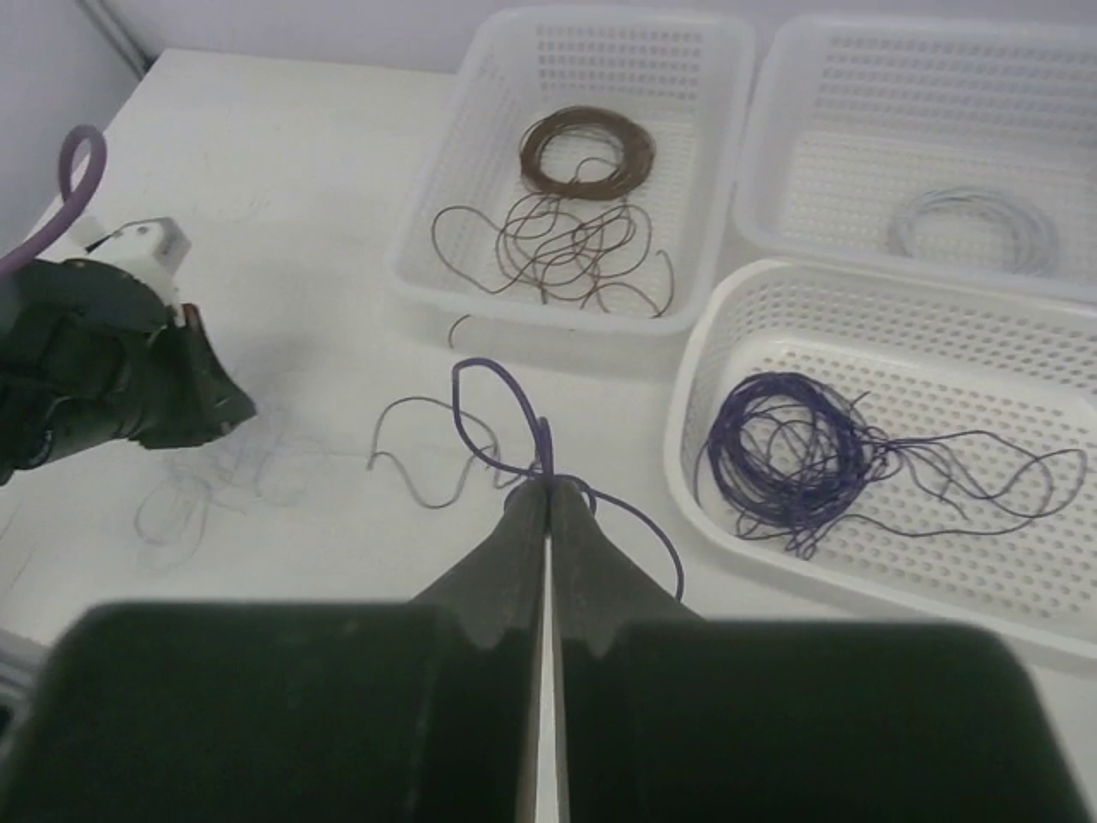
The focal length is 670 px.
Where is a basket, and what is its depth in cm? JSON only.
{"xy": [672, 69], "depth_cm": 65.9}
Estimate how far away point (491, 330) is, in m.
0.626
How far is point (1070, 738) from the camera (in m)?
0.434
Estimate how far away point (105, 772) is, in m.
0.029
